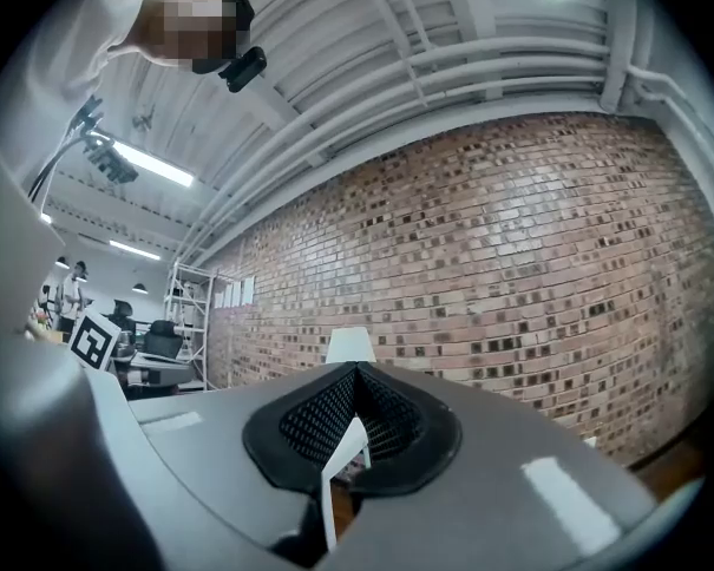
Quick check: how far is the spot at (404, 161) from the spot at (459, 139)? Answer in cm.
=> 42 centimeters
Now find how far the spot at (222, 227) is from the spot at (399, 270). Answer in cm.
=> 324 centimeters
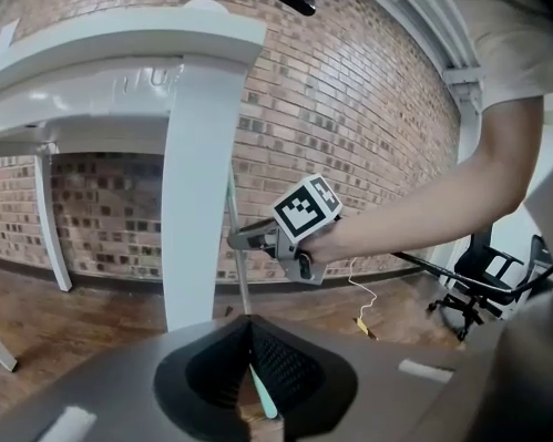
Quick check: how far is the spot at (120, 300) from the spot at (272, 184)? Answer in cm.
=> 95 centimeters
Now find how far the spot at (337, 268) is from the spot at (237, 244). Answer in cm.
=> 103 centimeters
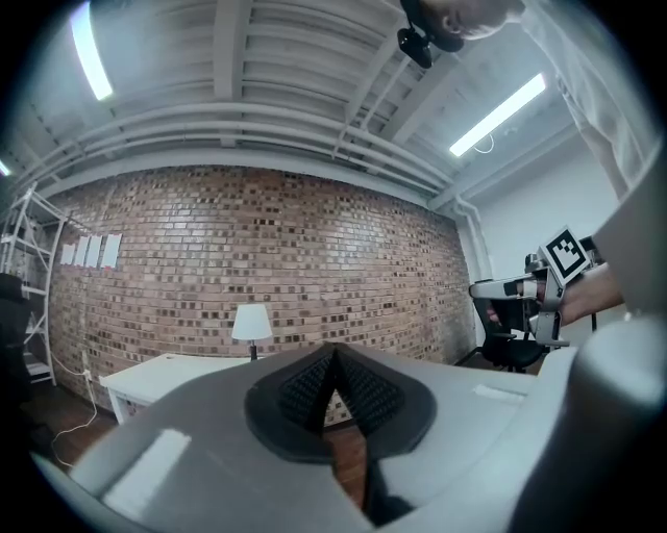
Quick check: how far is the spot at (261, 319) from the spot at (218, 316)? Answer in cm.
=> 45 centimeters
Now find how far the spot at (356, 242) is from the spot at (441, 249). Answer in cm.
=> 150 centimeters
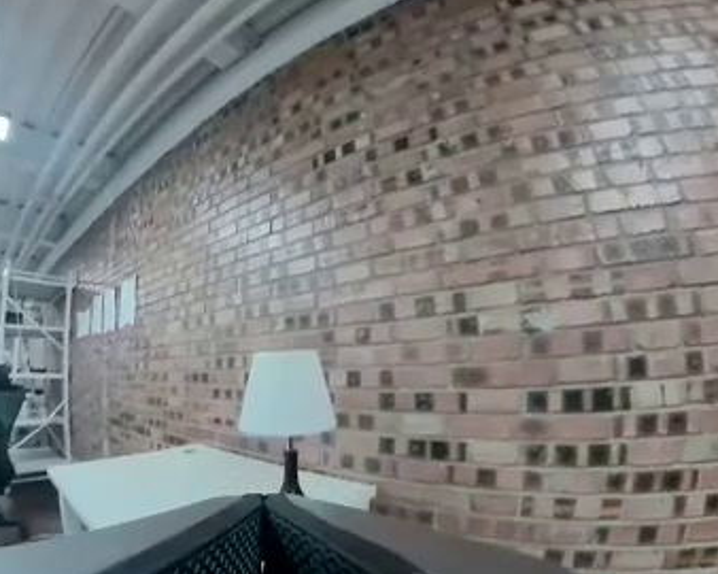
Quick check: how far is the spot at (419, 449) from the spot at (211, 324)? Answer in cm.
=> 91 centimeters
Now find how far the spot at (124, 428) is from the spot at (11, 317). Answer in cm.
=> 168 centimeters
